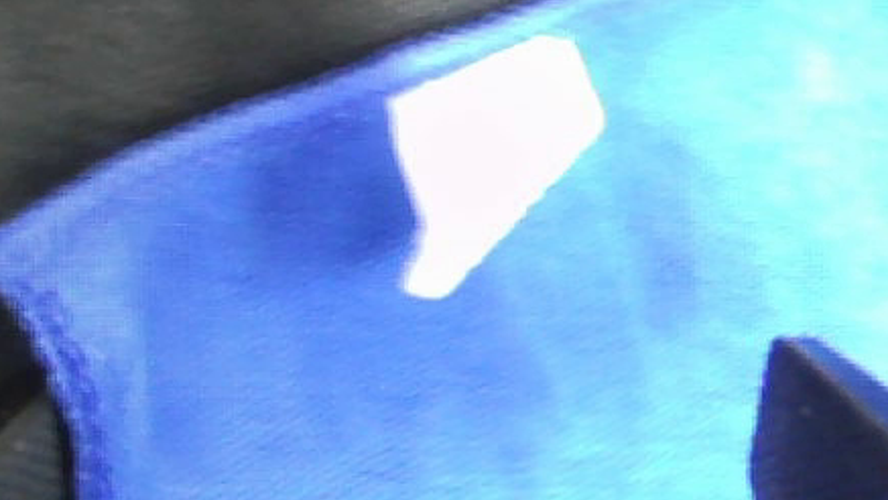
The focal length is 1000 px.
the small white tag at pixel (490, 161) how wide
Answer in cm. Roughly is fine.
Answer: About 3 cm
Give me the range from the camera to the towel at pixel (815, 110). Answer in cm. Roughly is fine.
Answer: About 15 cm
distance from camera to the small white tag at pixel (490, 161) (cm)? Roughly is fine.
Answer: About 14 cm
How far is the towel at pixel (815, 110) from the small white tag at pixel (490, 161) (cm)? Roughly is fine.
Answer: About 5 cm
